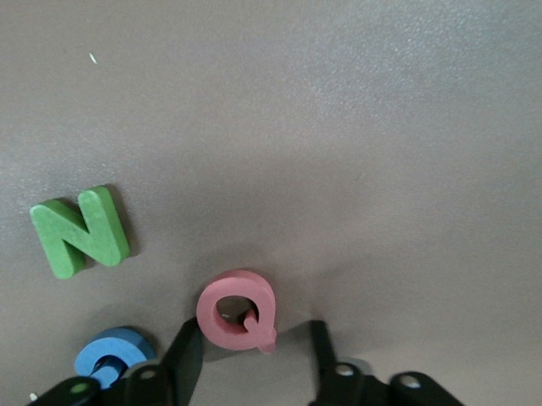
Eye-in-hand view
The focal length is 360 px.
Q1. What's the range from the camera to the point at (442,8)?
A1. roughly 12.6cm

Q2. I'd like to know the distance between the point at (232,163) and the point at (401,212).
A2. roughly 6.9cm

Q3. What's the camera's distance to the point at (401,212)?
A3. roughly 14.0cm

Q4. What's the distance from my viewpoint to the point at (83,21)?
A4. roughly 13.1cm

